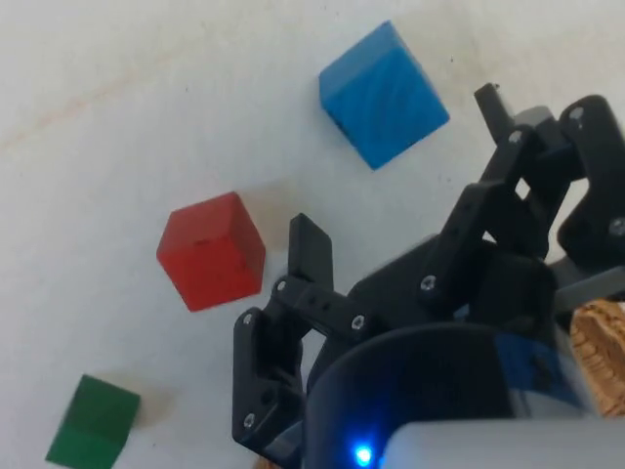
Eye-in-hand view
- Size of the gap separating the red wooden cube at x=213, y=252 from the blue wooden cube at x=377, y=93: 9.0 centimeters
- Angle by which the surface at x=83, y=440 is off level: 2°
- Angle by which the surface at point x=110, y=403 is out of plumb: 1°
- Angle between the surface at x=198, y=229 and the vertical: 0°
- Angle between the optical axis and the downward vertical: 32°
